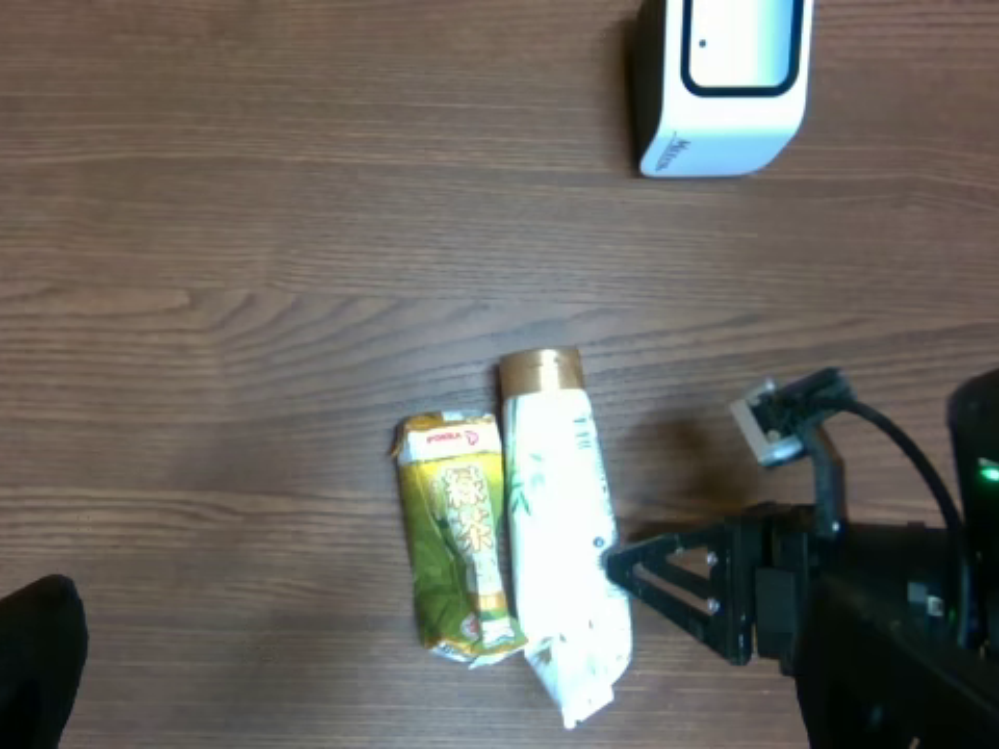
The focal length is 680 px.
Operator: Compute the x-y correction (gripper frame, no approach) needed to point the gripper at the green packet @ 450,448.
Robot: Right by 12 mm / down by 127 mm.
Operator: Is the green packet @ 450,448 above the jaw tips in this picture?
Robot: Yes.
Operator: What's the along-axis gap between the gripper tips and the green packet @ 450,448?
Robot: 247 mm.
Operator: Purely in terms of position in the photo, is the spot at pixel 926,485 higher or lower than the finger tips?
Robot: Higher.
